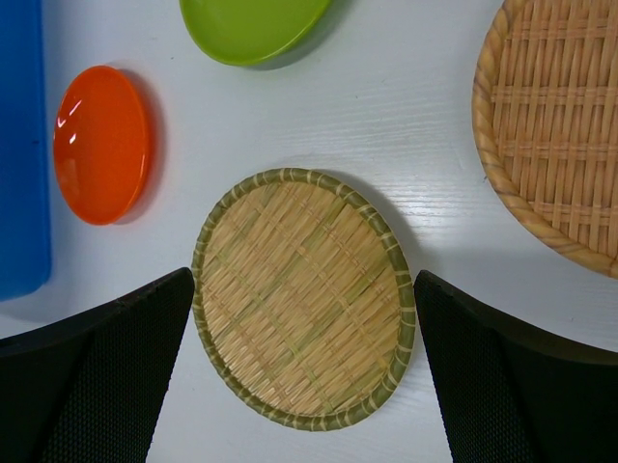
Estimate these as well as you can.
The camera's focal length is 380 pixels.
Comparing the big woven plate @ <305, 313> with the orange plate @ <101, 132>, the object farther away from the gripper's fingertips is the orange plate.
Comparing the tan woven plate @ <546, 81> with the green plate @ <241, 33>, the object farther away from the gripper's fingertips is the green plate.
